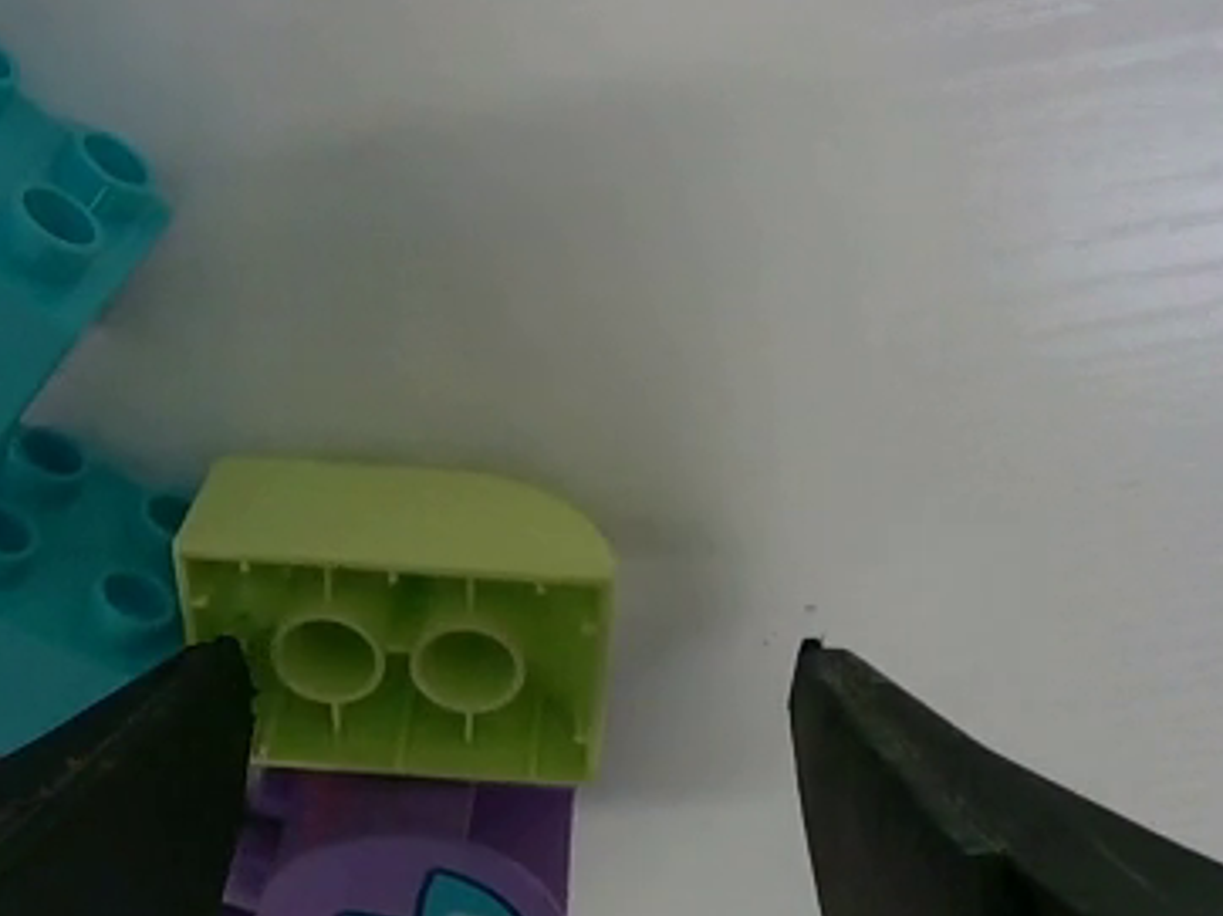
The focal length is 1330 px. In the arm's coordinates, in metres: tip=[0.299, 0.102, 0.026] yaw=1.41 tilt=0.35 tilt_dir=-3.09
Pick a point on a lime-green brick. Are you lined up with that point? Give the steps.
Lime-green brick: at (420, 613)
Where the gripper would land: (513, 676)
Offset right in the image ≈ -0.010 m
Offset up in the image ≈ 0.007 m
Image right, in the arm's axes = (cos(yaw), sin(yaw)) = (cos(1.41), sin(1.41)) = (0.160, 0.987)
Image up, in the arm's axes = (-sin(yaw), cos(yaw)) = (-0.987, 0.160)
Move = offset right × image right + offset up × image up = -0.010 × (0.160, 0.987) + 0.007 × (-0.987, 0.160) = (-0.009, -0.009) m
Goal = tip + move = (0.299, 0.102) + (-0.009, -0.009) = (0.290, 0.093) m
Length of the move = √((-0.009)² + (-0.009)²) = 0.013 m
Lined up (within 0.02 m)? 0.013 < 0.02, so yes
